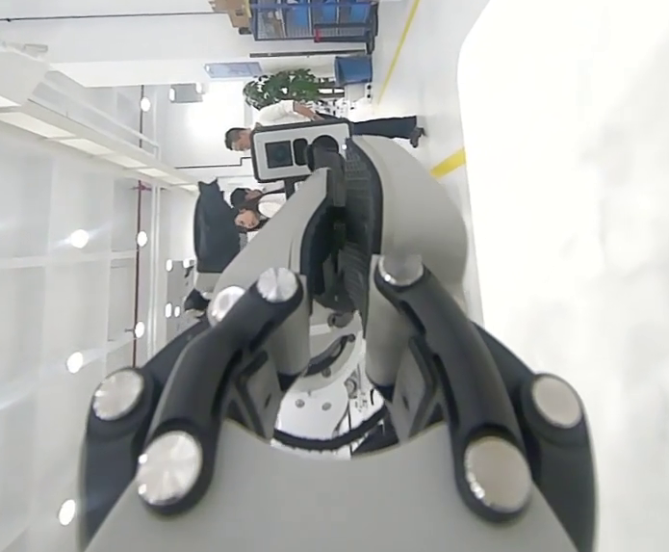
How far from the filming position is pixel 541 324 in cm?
41.0

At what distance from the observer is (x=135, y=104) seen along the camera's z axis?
6290mm

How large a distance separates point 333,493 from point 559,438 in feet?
0.11

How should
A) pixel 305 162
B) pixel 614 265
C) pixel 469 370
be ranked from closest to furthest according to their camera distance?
pixel 469 370 → pixel 305 162 → pixel 614 265

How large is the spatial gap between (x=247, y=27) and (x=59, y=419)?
513.1 centimetres

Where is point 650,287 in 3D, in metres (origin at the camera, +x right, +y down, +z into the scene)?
(0.195, 0.004, 0.273)

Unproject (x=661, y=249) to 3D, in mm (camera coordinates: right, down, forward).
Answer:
(195, -18, 258)

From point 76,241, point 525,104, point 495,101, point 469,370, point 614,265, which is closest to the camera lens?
point 469,370

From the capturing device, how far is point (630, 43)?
24.9 centimetres

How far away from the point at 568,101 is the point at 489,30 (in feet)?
0.67

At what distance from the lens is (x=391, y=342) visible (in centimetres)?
9.5

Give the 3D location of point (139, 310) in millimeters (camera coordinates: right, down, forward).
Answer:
(-3029, 433, 6996)

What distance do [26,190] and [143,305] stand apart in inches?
97.63

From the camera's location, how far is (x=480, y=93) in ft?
1.65

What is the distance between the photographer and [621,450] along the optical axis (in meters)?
0.33

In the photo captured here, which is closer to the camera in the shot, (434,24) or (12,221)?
(434,24)

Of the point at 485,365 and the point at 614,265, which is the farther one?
the point at 614,265

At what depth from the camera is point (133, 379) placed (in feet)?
0.26

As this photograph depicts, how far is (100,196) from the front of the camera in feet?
20.30

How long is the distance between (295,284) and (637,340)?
290mm

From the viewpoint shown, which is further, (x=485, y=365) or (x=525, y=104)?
(x=525, y=104)

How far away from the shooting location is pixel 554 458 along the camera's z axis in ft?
0.23

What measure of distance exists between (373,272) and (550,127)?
0.34 m
